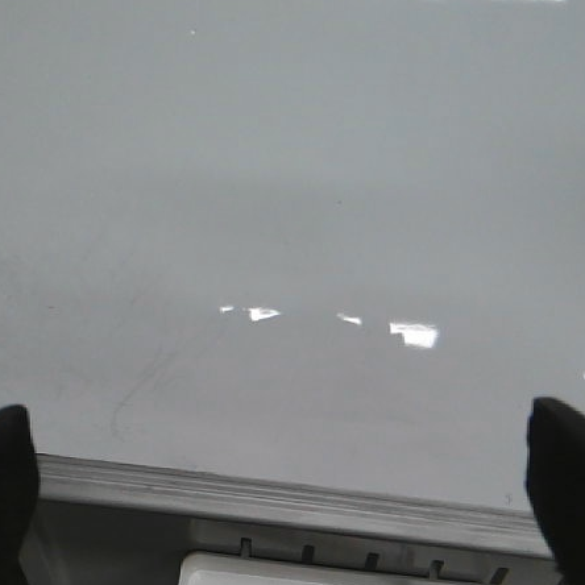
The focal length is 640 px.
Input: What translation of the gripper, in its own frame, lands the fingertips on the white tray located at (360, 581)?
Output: Right by 0.050m, down by 0.263m, forward by 0.222m.
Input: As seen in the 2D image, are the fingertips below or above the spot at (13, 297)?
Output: Below.
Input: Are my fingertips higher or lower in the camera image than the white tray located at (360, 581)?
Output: Higher.
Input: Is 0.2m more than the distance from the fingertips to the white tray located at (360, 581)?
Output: Nope.
